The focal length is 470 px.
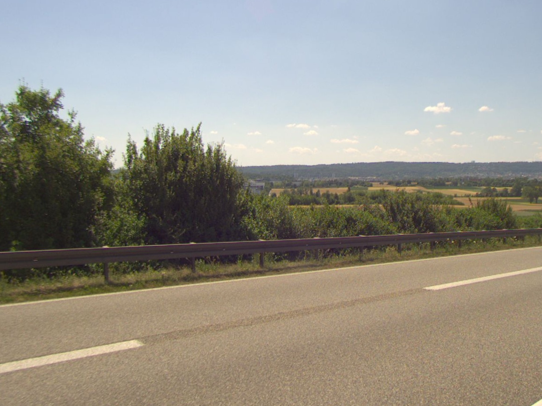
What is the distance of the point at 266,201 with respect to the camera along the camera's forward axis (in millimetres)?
17713

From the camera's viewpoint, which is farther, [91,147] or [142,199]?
[142,199]

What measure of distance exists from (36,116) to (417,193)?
1671 cm

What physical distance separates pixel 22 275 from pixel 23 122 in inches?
182

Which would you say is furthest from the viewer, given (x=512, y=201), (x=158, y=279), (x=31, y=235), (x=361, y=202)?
(x=512, y=201)

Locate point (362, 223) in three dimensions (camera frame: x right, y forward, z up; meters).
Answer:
(3.71, 18.78, -0.80)

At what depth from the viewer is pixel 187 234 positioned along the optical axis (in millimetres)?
14565

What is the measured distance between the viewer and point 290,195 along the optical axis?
16.7 metres

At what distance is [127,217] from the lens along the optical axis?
13.6 m

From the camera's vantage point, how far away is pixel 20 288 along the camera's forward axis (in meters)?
8.75

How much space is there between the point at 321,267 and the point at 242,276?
2564 mm

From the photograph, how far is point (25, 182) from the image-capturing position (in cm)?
1181

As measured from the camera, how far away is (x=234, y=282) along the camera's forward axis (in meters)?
9.86

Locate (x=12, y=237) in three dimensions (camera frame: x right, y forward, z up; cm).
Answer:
(-634, 1183, -82)

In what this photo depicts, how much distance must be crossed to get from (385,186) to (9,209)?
57.1ft

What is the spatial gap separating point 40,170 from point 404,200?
16906 mm

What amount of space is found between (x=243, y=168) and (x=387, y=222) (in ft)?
25.9

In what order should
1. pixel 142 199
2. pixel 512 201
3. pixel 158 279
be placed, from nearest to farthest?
1. pixel 158 279
2. pixel 142 199
3. pixel 512 201

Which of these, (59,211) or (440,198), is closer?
(59,211)

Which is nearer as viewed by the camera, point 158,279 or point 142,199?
point 158,279

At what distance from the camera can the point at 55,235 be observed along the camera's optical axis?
12.4 meters

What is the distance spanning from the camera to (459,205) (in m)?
26.5

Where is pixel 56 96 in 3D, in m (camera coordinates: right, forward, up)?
(-6.26, 14.02, 3.01)
